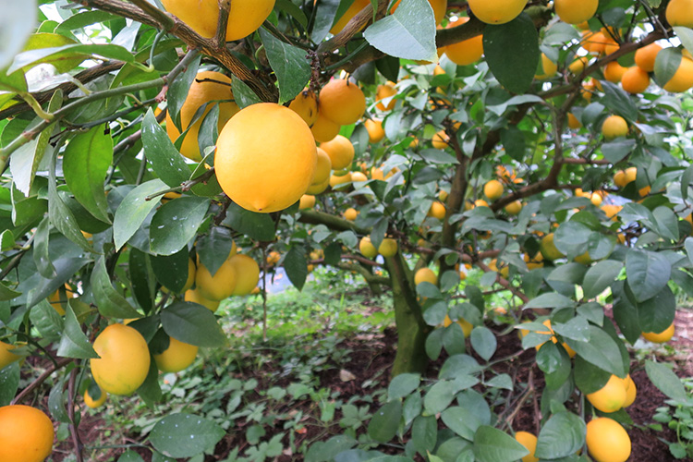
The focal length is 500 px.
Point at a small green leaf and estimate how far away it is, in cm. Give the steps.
Position in the image: (89, 169)
Endpoints: (88, 131), (95, 217)
Span in pixels = √((95 - 88)² + (217 - 131)²) = 86 px
Physical span ≈ 7.4 cm
Depth = focal length × physical span / span in pixels = 500 × 7.4 / 86 = 43.0 cm
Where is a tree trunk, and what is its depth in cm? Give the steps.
Position in the image: (407, 322)
Endpoints: (398, 253), (414, 372)
Span in pixels = √((414 - 398)² + (372 - 253)²) = 120 px
Physical span ≈ 36.5 cm
Depth = focal length × physical span / span in pixels = 500 × 36.5 / 120 = 152.1 cm
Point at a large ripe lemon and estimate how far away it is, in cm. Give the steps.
Position in the image: (265, 157)
Endpoints: (257, 211), (273, 103)
Span in pixels = √((273 - 257)² + (211 - 103)²) = 109 px
Physical span ≈ 7.4 cm
Depth = focal length × physical span / span in pixels = 500 × 7.4 / 109 = 33.9 cm
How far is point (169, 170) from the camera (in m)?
0.37
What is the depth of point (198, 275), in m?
0.69
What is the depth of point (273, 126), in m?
0.34
